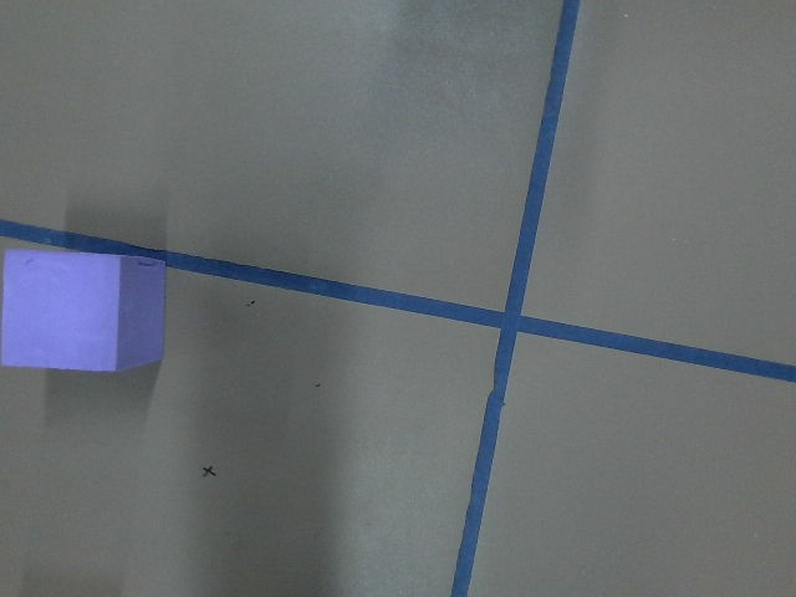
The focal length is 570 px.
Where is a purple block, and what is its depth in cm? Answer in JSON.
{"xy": [83, 311], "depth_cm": 29.3}
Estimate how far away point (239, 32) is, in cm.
35.4
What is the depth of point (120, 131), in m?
0.353
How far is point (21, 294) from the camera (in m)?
0.292
